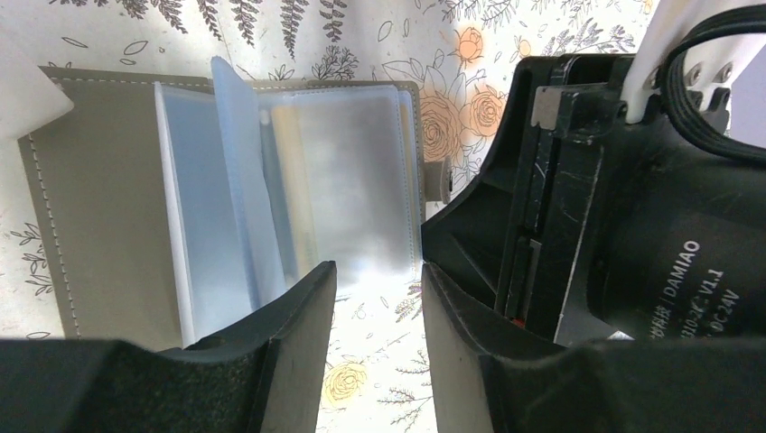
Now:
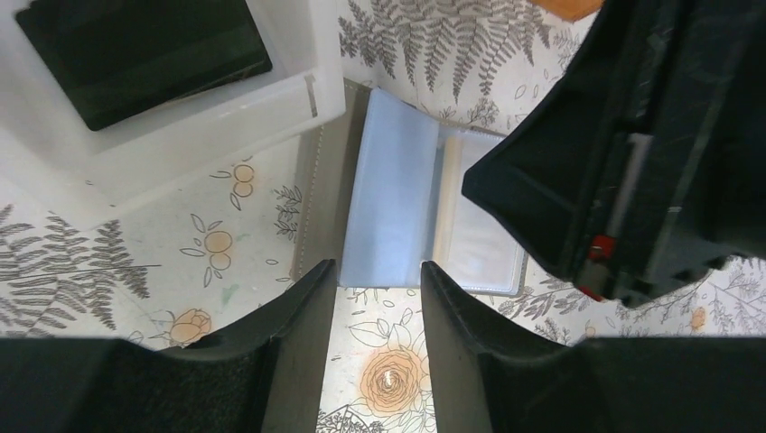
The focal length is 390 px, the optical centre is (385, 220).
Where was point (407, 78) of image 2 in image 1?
[208, 30]
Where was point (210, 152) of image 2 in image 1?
out of view
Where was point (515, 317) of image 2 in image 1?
[414, 318]
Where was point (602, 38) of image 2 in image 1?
moved
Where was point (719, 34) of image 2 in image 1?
moved
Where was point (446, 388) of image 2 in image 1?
on the gripper
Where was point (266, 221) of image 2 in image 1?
[9, 281]
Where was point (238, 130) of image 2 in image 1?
out of view
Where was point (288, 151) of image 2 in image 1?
[20, 169]
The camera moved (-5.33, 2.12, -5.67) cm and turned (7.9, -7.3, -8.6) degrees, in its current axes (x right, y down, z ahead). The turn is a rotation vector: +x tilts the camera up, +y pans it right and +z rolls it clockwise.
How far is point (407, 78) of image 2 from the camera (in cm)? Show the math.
In image 1: (208, 30)
Lens distortion: small
With the camera's turn undone = (208, 30) rotated by (-7.9, 7.3, 8.6) degrees = (296, 81)
Parallax in x = 296 - 407 = -111 px
Pixels from centre = 296 - 385 = -89 px
Depth = (focal length * move right - pixels from centre * move ahead) / parallax = (390 * (-5.33) - (-89) * (-5.67)) / (-111) = (-2078.7 - 504.63) / (-111) = -2583.33 / (-111) = 23.3 cm
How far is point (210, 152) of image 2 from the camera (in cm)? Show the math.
In image 1: out of view, so can't triangulate
Depth ~ 15.8 cm
